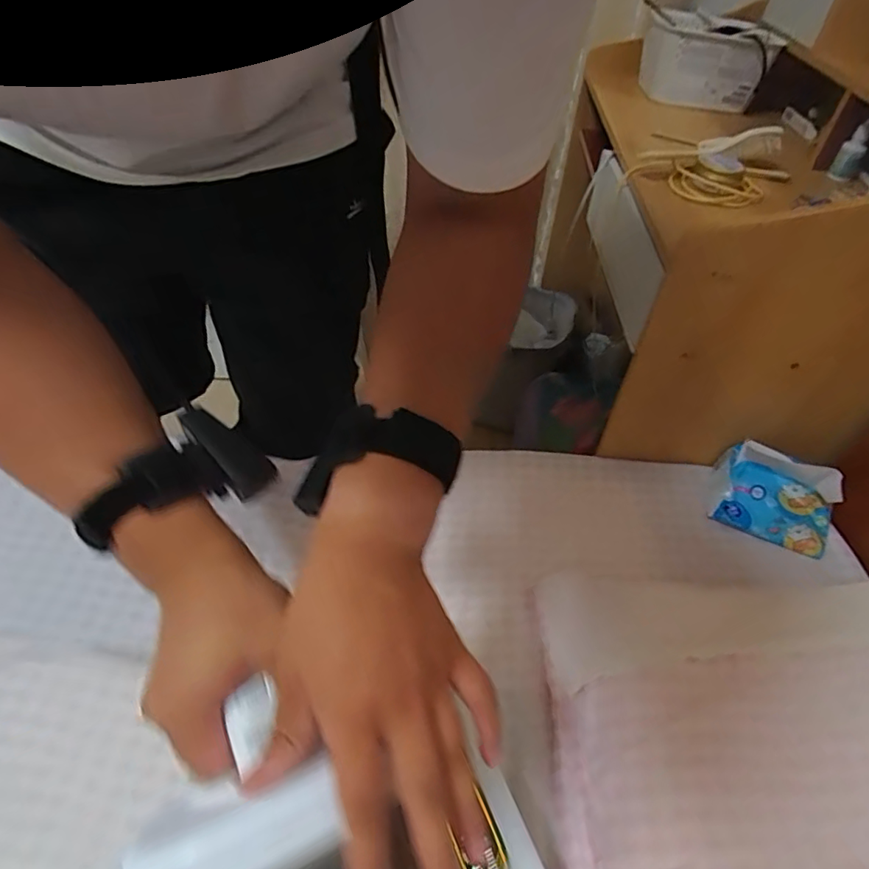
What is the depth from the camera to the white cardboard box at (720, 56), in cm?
85.4
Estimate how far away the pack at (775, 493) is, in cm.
61.8
